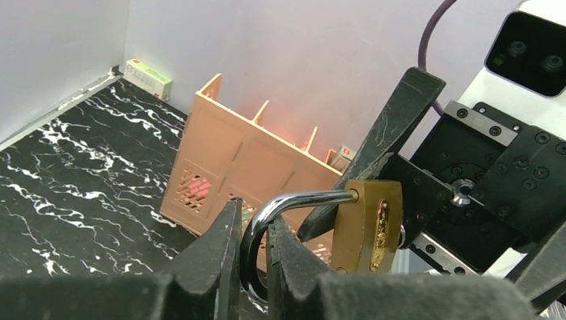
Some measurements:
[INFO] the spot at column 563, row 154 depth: 18.4 centimeters
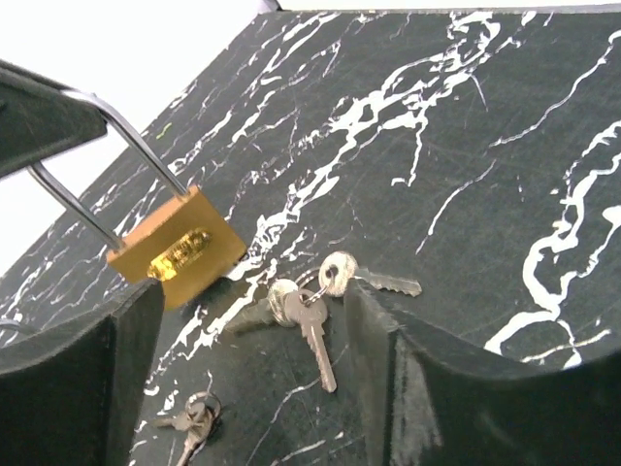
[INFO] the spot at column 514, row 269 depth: 15.7 centimeters
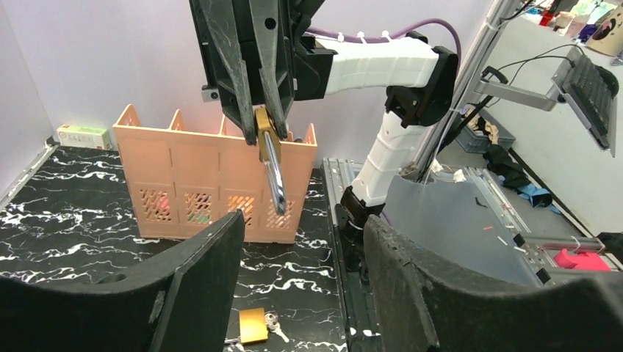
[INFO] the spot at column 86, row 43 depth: 70.9 centimeters
